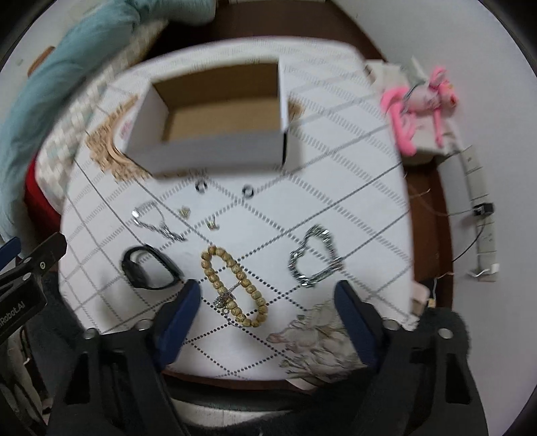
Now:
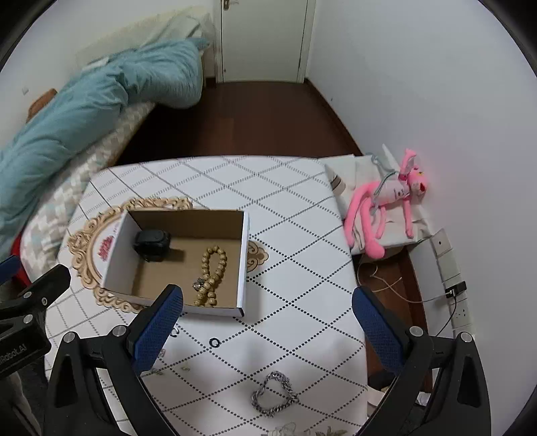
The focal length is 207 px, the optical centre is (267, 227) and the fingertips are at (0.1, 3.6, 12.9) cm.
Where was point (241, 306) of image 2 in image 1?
[286, 131]
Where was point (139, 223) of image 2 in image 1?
[162, 95]
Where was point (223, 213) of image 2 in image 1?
[254, 66]
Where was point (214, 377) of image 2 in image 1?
[246, 236]
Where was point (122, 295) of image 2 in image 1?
[146, 157]
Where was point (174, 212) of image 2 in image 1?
[200, 73]
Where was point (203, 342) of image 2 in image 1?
[234, 193]
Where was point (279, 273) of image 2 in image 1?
[318, 126]
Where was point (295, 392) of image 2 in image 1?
[339, 255]
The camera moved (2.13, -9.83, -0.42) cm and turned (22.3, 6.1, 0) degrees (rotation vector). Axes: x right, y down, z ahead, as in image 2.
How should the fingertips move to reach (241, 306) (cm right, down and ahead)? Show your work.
Same point in image 1: (286, 131)
Lens distortion: too large to triangulate
Depth by eye ≈ 19.5 cm
Right of the camera ≈ -2.5 cm
Down from the camera ≈ 7.9 cm
Offset = (right, down, depth) - fingertips = (-2.5, 7.9, 19.5) - (0.1, 3.6, 12.9) = (-2.6, 4.3, 6.6) cm
Between the fingers? no
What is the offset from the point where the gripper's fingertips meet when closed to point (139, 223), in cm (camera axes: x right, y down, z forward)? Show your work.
Same point in image 1: (162, 95)
Lens distortion: too large to triangulate
Depth by eye ≈ 27.0 cm
Right of the camera ≈ -19.2 cm
Down from the camera ≈ -0.6 cm
Offset = (right, down, depth) - fingertips = (-19.2, -0.6, 27.0) - (0.1, 3.6, 12.9) = (-19.3, -4.2, 14.1) cm
Between the fingers? no
